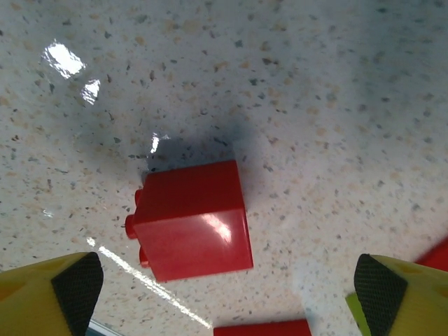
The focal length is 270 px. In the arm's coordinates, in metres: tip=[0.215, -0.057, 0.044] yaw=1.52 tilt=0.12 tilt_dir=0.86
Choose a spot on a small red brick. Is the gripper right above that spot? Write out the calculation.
Small red brick: at (190, 220)
Going straight down, the gripper lands at: (226, 253)
Offset right in the image ≈ -0.012 m
Offset up in the image ≈ 0.016 m
Image right, in the arm's axes = (cos(yaw), sin(yaw)) = (cos(1.52), sin(1.52)) = (0.051, 0.999)
Image up, in the arm's axes = (-sin(yaw), cos(yaw)) = (-0.999, 0.051)
Move = offset right × image right + offset up × image up = -0.012 × (0.051, 0.999) + 0.016 × (-0.999, 0.051) = (-0.017, -0.011) m
Target = tip + move = (0.215, -0.057) + (-0.017, -0.011) = (0.198, -0.068) m
Distance to move = √((-0.017)² + (-0.011)²) = 0.02025 m
Lined up (within 0.02 m)? 0.02025 ≥ 0.02, so no
